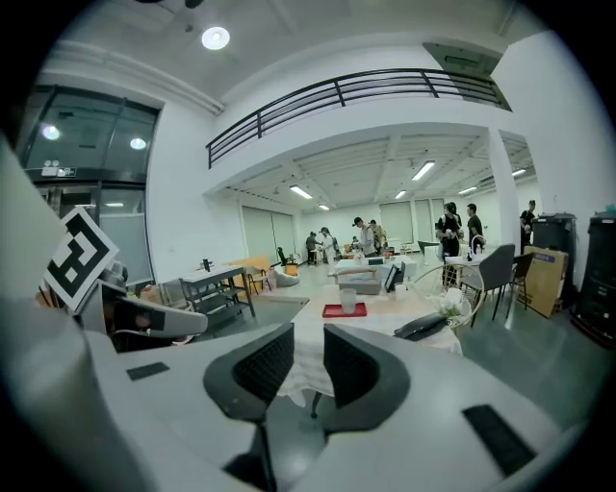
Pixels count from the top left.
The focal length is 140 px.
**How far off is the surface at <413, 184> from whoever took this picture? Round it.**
4.3 m

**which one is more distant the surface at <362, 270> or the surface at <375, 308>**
the surface at <362, 270>

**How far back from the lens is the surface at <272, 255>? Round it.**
4.9 m

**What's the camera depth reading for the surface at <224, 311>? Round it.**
1.9 m

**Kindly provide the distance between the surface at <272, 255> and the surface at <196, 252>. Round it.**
2.6 m

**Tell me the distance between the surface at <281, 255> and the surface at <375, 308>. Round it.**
4.4 m

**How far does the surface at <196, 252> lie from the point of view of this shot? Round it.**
2.5 m

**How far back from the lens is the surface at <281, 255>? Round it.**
4.9 m

